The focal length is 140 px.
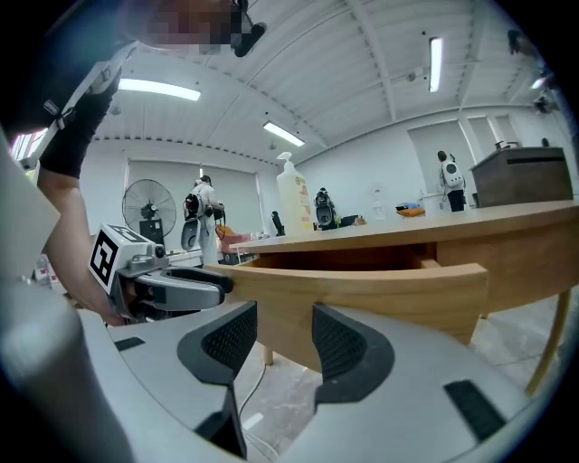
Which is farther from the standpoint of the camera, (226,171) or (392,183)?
(226,171)

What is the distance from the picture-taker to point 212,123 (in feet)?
6.763

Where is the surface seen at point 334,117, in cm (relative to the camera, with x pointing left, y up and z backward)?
(-107.5, 264.9, -238.1)

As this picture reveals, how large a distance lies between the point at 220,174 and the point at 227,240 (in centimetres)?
201.2

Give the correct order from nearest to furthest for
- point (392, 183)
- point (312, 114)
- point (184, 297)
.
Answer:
point (184, 297) < point (312, 114) < point (392, 183)

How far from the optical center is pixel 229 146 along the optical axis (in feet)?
9.661

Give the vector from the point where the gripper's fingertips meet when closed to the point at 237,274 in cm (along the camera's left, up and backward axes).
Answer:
(6.2, -0.2, -7.8)

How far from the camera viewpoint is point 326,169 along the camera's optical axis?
364.6cm

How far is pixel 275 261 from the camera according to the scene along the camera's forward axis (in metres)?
0.382

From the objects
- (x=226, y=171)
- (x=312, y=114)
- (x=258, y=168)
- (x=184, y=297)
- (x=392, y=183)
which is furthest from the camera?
(x=258, y=168)

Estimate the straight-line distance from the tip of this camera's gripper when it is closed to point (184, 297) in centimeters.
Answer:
10.6

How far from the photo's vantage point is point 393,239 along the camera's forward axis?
125 mm

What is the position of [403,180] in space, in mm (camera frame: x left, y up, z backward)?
(-2699, 1279, -2451)

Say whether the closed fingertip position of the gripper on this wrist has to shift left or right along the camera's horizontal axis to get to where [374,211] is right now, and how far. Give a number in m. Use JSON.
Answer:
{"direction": "right", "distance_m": 2.028}

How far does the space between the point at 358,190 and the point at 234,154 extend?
3.488 metres

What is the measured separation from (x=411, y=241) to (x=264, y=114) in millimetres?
3213

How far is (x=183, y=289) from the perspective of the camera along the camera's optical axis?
121 millimetres

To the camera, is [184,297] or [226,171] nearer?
[184,297]

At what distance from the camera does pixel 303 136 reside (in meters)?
3.021

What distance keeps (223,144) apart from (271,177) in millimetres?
1935

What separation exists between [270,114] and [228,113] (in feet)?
2.659

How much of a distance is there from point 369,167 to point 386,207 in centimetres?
108.3

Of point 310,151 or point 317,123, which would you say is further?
point 310,151

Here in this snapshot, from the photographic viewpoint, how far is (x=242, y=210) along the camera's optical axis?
12.248 ft

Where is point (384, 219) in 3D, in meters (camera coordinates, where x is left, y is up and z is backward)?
(-2.183, 0.363, -2.616)

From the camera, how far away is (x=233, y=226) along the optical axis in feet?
11.568
